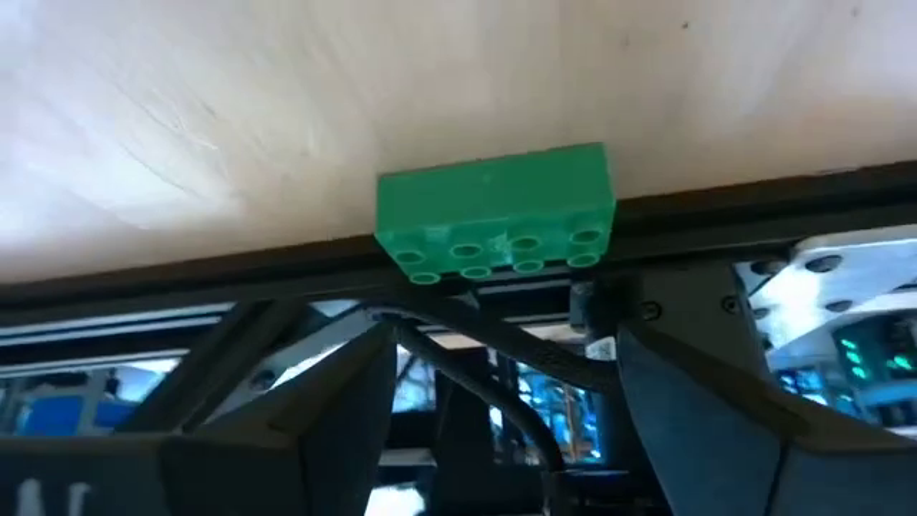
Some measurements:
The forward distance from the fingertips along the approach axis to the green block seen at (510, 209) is 1.9 cm.
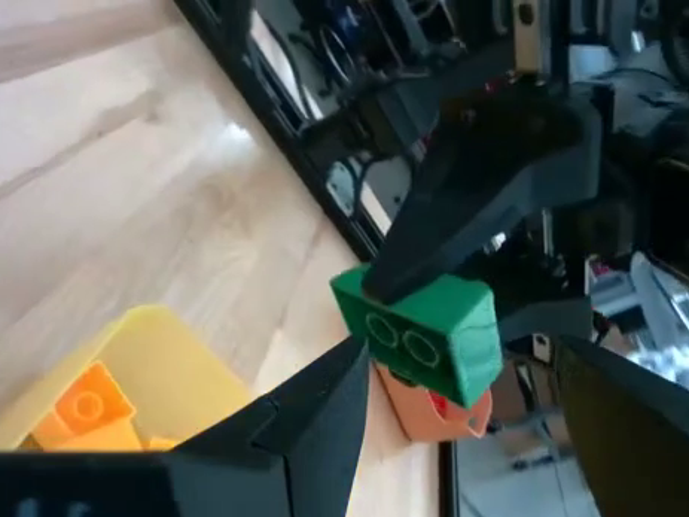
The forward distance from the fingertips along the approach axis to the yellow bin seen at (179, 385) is 10.6 cm.
